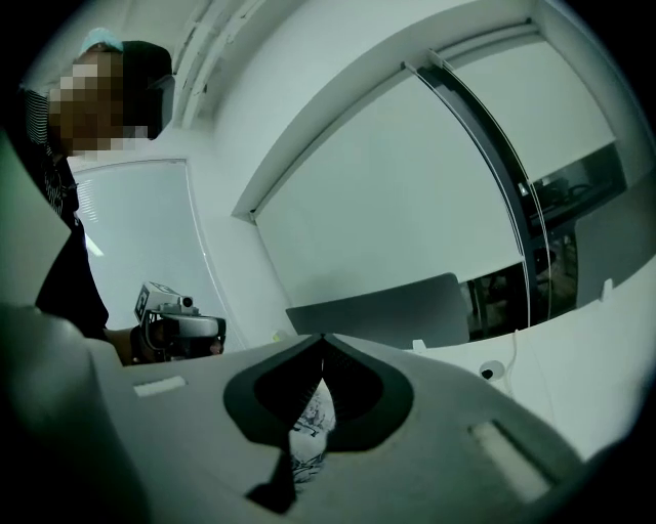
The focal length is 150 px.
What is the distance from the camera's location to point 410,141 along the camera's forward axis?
0.43m

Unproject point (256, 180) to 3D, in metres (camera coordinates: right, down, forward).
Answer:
(-0.409, -0.462, 0.808)

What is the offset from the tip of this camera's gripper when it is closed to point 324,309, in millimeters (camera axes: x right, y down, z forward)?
(-1, 162, 528)

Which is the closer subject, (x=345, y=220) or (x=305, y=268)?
(x=345, y=220)

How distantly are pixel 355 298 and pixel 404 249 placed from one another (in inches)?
10.52

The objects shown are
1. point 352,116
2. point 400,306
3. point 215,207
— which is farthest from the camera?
point 215,207

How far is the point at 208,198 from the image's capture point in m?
0.92

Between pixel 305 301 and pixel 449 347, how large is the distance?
0.81 meters

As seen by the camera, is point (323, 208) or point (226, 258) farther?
point (226, 258)

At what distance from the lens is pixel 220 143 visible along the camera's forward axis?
0.95 meters

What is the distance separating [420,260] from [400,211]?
199 millimetres

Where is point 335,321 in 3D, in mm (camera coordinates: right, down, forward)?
(39, 264, 618)

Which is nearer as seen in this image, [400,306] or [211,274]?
[400,306]

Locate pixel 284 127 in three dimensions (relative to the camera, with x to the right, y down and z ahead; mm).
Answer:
(-185, -583, 548)

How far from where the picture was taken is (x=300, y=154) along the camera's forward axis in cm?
73.0

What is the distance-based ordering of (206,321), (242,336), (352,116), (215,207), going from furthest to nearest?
1. (215,207)
2. (242,336)
3. (352,116)
4. (206,321)

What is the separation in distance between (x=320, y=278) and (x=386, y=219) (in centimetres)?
47.5

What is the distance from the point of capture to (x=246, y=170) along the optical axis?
781 mm

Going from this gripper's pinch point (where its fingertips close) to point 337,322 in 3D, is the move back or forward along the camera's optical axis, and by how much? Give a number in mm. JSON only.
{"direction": "forward", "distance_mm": 505}

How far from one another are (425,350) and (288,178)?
101.0cm

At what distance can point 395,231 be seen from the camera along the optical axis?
55.9 cm

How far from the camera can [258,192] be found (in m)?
0.93

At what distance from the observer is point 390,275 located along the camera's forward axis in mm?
614

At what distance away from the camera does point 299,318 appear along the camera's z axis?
77.5cm

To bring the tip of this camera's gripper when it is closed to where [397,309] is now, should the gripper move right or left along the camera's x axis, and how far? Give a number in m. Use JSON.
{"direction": "right", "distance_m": 0.226}

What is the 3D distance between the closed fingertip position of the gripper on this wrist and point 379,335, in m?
0.50

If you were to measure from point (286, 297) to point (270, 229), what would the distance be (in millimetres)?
515
